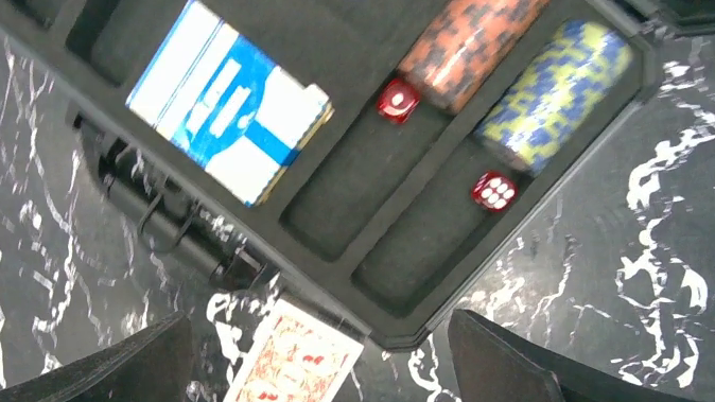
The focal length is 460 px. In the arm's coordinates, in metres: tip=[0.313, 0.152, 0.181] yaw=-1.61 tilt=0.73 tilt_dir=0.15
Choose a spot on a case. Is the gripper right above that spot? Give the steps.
Case: pixel (371, 232)
Going straight down, the gripper lands at: (354, 262)
Error right in the image: about 0.009 m
Error up in the image: about 0.017 m
Image right, in the arm's axes = (cos(yaw), sin(yaw)) = (cos(-1.61), sin(-1.61)) = (-0.039, -0.999)
Image up, in the arm's axes = (-sin(yaw), cos(yaw)) = (0.999, -0.039)
Move = error right * image right + error up * image up = 0.009 * (-0.039, -0.999) + 0.017 * (0.999, -0.039) = (0.017, -0.010) m
Goal = tip + move = (0.313, 0.152) + (0.017, -0.010) = (0.330, 0.142) m
Distance to move = sqrt(0.017^2 + (-0.010)^2) = 0.01972 m
Lined up (within 0.02 m)? 0.01972 < 0.02, so yes
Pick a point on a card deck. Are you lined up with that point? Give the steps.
Card deck: pixel (302, 354)
Going straight down, the gripper lands at: (354, 262)
Error right in the image: about -0.038 m
Error up in the image: about -0.070 m
Image right, in the arm's axes = (cos(yaw), sin(yaw)) = (cos(-1.61), sin(-1.61)) = (-0.039, -0.999)
Image up, in the arm's axes = (-sin(yaw), cos(yaw)) = (0.999, -0.039)
Move = error right * image right + error up * image up = -0.038 * (-0.039, -0.999) + (-0.070) * (0.999, -0.039) = (-0.068, 0.041) m
Goal = tip + move = (0.313, 0.152) + (-0.068, 0.041) = (0.245, 0.193) m
Distance to move = sqrt((-0.068)^2 + 0.041^2) = 0.079 m
Lined up (within 0.02 m)? 0.079 >= 0.02, so no
